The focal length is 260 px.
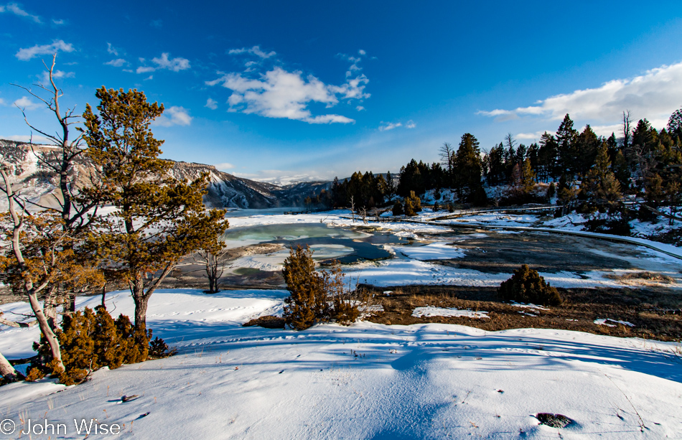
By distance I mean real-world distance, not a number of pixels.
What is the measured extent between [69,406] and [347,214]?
64404 mm

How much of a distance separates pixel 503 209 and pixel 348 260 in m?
46.2

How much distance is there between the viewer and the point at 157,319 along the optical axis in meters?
10.5

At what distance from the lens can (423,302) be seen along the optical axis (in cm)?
1145

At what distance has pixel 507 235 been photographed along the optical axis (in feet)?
100

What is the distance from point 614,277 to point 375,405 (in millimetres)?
18061

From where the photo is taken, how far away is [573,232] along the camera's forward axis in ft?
101

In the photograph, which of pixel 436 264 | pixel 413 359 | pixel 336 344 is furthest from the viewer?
pixel 436 264

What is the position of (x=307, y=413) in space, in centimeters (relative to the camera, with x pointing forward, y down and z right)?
(383, 282, -49)

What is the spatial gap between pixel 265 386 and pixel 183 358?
3141 millimetres

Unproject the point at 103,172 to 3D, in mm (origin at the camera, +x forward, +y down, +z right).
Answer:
(7270, -1315, -6585)

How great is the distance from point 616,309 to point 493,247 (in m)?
14.7

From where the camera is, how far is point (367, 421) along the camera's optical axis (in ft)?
11.7

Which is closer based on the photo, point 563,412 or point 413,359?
point 563,412

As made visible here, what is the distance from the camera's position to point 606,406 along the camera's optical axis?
3.57m

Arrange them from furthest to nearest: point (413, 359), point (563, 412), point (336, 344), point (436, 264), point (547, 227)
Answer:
point (547, 227)
point (436, 264)
point (336, 344)
point (413, 359)
point (563, 412)

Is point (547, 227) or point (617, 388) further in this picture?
point (547, 227)

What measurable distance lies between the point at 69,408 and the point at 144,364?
1.95 metres

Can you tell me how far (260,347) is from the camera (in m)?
6.84

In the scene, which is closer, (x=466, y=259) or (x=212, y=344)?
(x=212, y=344)

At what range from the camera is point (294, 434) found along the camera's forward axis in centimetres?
340

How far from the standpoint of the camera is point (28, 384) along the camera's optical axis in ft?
17.2

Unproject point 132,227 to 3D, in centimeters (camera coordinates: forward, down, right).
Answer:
(768, 23, -612)
